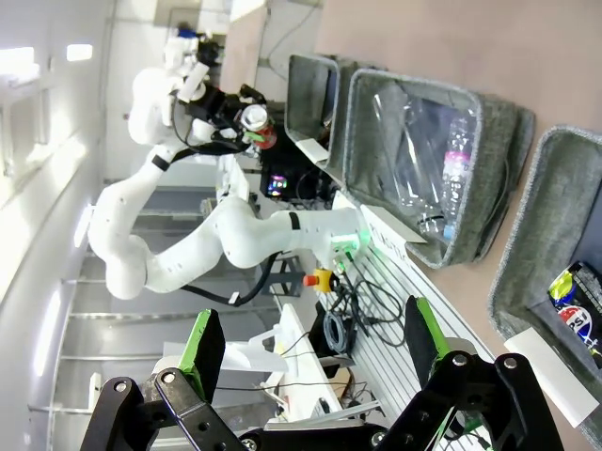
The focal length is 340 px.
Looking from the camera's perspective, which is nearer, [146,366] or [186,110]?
[186,110]

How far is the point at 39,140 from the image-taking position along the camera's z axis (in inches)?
107.10

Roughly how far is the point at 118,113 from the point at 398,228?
5914mm

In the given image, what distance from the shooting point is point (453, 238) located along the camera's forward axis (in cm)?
37.1

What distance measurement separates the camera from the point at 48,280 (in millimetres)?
2905

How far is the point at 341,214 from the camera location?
1.010 meters

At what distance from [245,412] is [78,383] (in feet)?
5.318

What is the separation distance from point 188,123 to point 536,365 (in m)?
0.710

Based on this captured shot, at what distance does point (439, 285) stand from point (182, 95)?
0.559 metres

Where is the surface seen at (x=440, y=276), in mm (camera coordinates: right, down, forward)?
(220, 70, 512)

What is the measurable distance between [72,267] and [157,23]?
155.95 inches

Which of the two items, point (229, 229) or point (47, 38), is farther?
point (47, 38)

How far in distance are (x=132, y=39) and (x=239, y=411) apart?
547.2 cm

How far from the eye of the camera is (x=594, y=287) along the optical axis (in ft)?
0.797

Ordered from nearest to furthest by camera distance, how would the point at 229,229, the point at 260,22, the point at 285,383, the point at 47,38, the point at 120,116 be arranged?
the point at 229,229
the point at 285,383
the point at 260,22
the point at 47,38
the point at 120,116

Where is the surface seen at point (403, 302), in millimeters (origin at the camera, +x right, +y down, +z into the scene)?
(253, 172, 812)

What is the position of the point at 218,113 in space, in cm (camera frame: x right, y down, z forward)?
(-16.6, -23.9, 64.8)

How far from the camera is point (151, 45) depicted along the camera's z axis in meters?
4.648

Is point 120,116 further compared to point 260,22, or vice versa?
point 120,116

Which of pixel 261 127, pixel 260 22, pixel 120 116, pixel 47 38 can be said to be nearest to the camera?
pixel 261 127

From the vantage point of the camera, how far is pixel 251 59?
5.738 feet

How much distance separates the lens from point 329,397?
36.81 inches

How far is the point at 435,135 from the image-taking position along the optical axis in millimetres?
500
